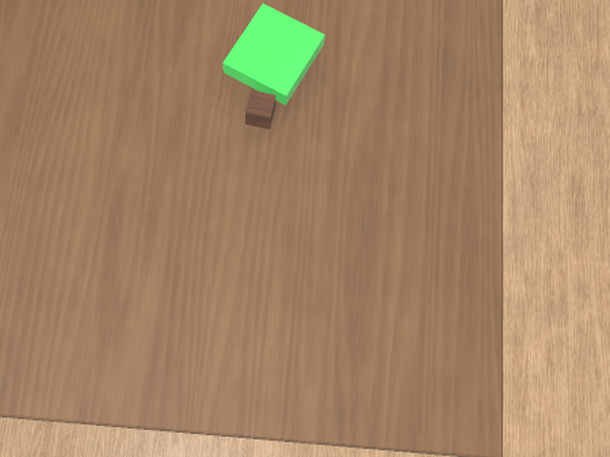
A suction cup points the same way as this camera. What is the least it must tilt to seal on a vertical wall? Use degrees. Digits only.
71
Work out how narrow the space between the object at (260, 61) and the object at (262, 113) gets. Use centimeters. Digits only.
0.8
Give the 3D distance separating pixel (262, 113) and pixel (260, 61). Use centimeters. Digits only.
6.7
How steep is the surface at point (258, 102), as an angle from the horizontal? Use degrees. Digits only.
0
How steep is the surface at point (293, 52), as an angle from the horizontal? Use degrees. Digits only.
0
